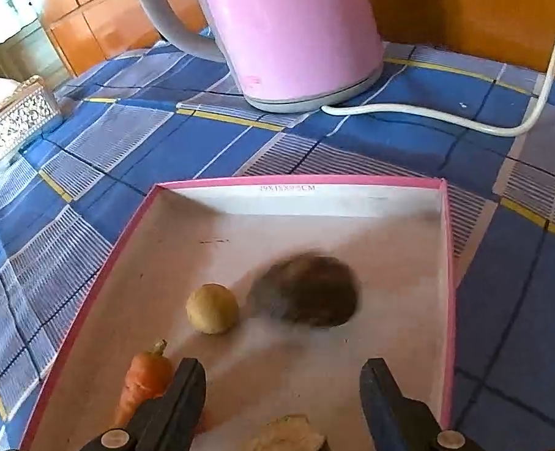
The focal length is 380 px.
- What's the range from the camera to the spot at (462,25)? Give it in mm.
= 337
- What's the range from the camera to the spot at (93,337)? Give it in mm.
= 193
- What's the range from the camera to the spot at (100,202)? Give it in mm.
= 328
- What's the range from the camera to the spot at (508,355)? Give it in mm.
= 143
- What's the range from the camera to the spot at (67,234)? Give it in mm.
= 311
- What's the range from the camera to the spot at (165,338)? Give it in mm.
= 195
